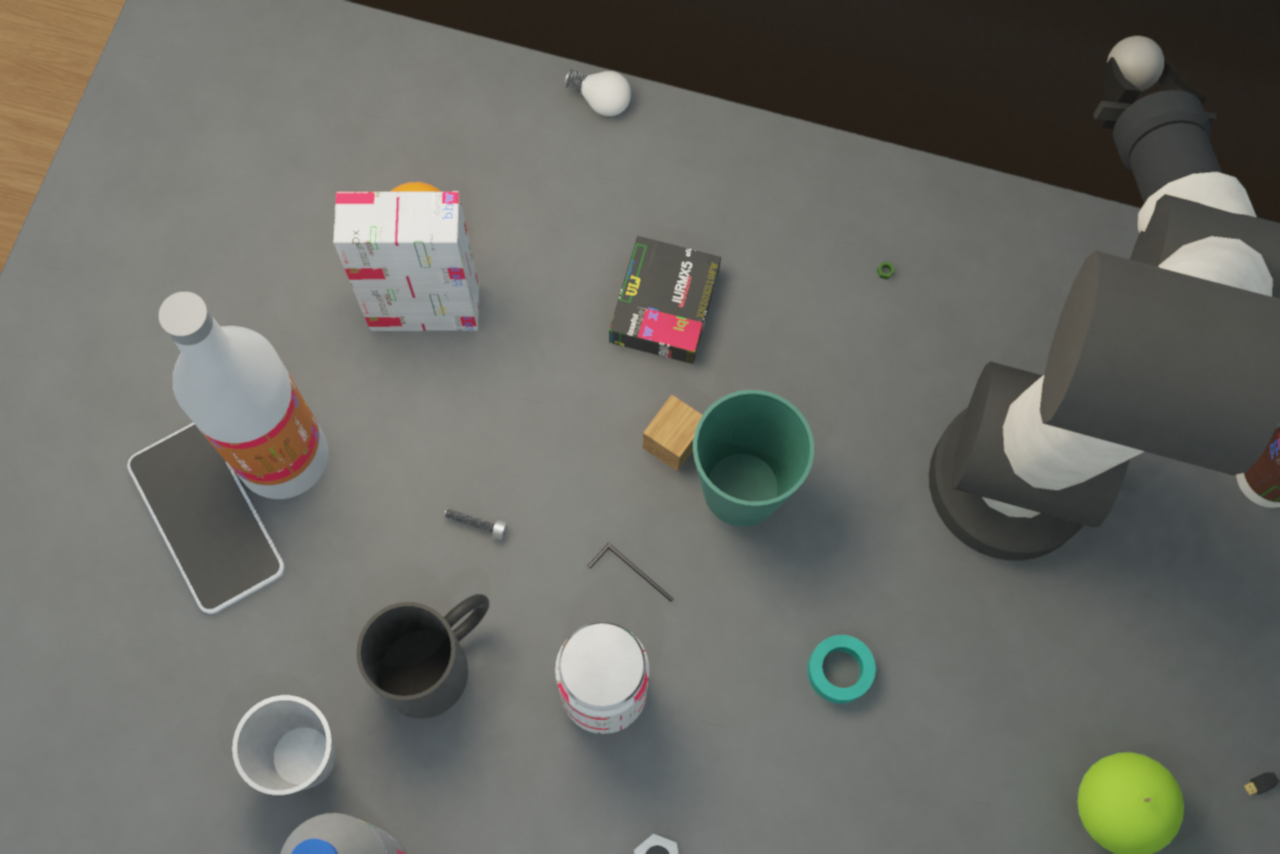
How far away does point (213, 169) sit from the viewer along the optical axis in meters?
1.340

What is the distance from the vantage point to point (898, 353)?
1294mm

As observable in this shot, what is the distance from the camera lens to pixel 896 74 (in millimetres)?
1476

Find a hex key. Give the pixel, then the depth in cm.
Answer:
(630,565), 123.1 cm

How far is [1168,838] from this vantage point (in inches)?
44.11

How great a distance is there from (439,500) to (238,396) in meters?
0.239

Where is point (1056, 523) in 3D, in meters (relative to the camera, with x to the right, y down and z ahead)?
(0.329, 0.076, 1.213)

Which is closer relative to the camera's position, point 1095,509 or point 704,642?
point 1095,509

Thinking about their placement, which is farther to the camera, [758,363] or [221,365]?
[758,363]

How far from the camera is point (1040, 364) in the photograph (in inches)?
50.88

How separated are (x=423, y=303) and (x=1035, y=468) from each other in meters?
0.497

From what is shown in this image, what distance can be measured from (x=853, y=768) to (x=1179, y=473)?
367 mm

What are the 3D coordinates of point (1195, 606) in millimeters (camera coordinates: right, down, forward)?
(444, 143, 1229)

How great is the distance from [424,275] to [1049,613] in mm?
561

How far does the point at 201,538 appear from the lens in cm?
122.8

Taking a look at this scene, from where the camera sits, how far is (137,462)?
1.247 m

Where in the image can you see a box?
(664,300)

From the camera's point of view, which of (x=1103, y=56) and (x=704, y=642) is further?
(x=1103, y=56)

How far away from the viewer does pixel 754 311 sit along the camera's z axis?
1.304 metres
